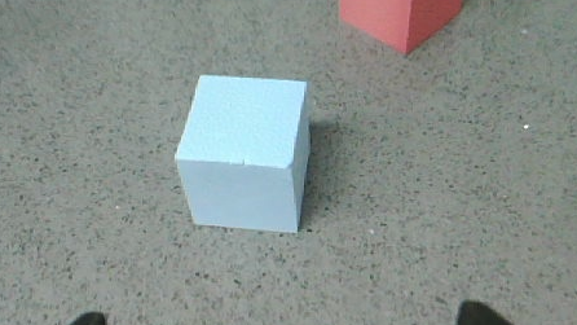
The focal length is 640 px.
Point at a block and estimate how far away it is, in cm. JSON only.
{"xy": [241, 157], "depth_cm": 31.1}
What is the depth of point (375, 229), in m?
0.351
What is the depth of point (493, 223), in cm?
34.7
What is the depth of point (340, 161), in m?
0.382
